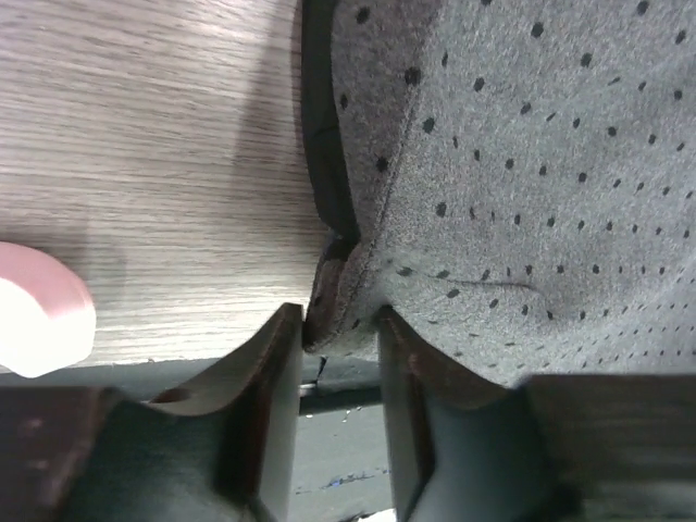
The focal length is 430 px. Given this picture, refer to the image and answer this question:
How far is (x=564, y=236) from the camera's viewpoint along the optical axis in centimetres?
19.0

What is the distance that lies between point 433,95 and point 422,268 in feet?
0.181

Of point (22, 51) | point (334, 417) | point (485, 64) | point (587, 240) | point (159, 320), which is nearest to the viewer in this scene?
point (22, 51)

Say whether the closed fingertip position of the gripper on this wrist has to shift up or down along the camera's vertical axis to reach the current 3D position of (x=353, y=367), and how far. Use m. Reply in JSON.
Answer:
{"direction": "down", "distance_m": 0.035}

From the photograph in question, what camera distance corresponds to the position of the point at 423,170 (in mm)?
134

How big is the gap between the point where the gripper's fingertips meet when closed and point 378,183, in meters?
0.050

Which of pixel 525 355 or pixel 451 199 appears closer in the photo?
pixel 451 199

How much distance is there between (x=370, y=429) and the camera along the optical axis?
0.240 metres

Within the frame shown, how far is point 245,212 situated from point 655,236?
0.203 m

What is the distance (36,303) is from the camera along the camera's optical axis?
0.112 meters

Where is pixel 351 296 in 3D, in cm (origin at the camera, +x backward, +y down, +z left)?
(-13.0, 1.0, -0.1)

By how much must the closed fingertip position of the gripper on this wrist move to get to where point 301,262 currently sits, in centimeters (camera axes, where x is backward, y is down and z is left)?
(-2.0, -1.9, 1.5)

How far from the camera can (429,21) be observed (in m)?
0.113

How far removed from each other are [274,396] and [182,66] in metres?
0.096

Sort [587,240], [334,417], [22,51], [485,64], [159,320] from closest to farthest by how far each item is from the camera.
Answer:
[22,51] → [485,64] → [159,320] → [587,240] → [334,417]

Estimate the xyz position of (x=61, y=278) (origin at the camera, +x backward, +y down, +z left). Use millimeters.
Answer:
(-121, 4, 83)

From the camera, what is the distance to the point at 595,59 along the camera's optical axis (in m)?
0.154

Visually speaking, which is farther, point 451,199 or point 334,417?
point 334,417

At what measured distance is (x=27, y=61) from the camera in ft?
0.349

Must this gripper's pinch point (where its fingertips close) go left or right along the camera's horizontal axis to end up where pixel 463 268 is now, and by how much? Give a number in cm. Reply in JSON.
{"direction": "right", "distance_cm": 4.6}

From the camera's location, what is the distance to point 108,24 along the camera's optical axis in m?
0.109

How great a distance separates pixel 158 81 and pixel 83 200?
43 millimetres

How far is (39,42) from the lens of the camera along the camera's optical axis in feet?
0.346

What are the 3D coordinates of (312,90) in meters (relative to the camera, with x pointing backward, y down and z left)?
(-0.132, -0.054, 0.011)

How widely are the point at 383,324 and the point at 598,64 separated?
126mm

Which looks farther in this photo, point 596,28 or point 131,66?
point 596,28

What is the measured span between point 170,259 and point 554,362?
0.192m
